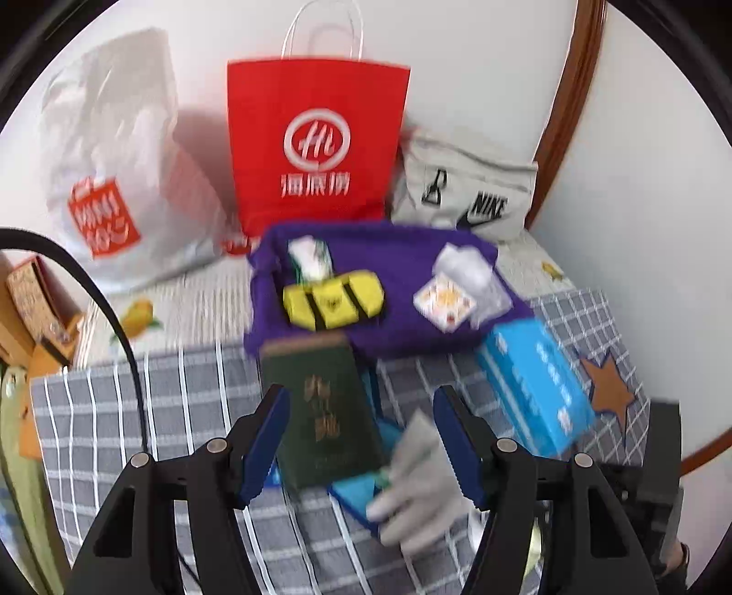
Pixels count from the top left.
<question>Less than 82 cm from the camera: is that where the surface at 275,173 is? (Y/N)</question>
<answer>Y</answer>
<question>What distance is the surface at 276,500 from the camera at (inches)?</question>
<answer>Looks like 7.7 in.</answer>
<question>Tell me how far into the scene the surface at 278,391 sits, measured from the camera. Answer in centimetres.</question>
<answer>The surface at 278,391 sits about 10.6 cm away.</answer>
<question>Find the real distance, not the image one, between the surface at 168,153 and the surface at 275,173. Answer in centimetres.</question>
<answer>Approximately 15.2 cm.</answer>
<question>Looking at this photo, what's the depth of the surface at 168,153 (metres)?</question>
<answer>I'd estimate 0.208 m.</answer>
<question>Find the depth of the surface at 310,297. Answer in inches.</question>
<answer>12.3 in.</answer>
